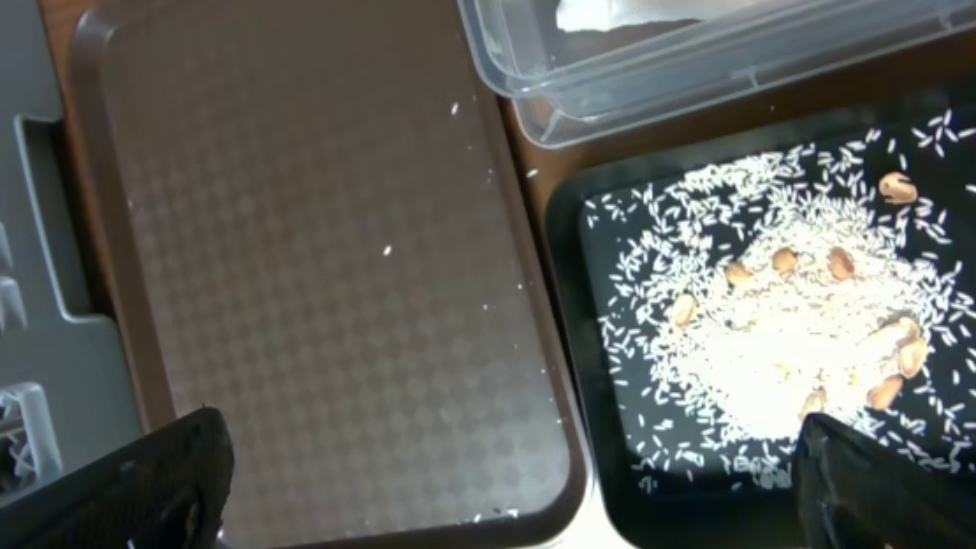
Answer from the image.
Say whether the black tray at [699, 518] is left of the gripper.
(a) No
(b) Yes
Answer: a
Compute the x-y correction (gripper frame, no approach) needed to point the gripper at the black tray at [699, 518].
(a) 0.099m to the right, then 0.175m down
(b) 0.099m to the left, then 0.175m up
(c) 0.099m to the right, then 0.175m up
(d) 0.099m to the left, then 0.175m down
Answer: a
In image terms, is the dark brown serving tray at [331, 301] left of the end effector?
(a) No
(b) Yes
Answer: b
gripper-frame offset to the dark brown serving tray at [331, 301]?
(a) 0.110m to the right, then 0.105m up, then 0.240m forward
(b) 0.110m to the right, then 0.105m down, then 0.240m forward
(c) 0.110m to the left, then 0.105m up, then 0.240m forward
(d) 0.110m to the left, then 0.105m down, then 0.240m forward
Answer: d
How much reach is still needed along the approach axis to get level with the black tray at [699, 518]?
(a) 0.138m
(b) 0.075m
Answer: a
